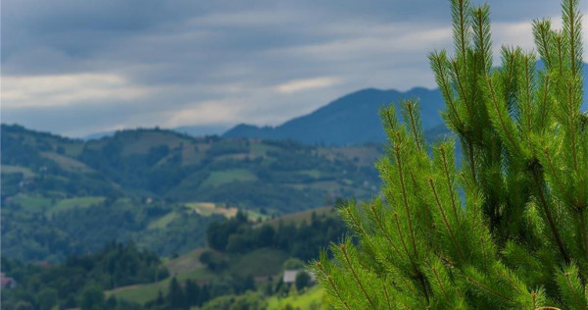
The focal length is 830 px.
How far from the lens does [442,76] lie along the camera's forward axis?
8.98m

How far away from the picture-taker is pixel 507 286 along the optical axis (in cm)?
768

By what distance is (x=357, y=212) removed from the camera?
910 cm

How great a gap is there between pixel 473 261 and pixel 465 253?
107 millimetres

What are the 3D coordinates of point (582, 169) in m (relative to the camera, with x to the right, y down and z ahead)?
(2.59, 0.13, 7.48)

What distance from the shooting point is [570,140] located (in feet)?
25.2

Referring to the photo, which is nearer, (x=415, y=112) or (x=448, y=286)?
(x=448, y=286)

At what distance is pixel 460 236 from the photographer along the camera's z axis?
26.3 feet

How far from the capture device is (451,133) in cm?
919

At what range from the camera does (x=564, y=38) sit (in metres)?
8.62

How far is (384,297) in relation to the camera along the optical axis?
8.17m

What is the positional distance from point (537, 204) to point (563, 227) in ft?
1.07

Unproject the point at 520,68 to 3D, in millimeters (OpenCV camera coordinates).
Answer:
(2360, -902, 8672)

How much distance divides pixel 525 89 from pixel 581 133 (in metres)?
0.69

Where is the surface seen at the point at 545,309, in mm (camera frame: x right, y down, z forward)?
(2312, 1420, 7668)

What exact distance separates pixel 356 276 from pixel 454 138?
1.81 m

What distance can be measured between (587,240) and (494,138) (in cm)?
144

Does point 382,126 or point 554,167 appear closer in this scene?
point 554,167

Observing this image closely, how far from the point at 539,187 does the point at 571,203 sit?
1.74ft

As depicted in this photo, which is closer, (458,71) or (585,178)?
(585,178)

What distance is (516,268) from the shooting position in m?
8.34
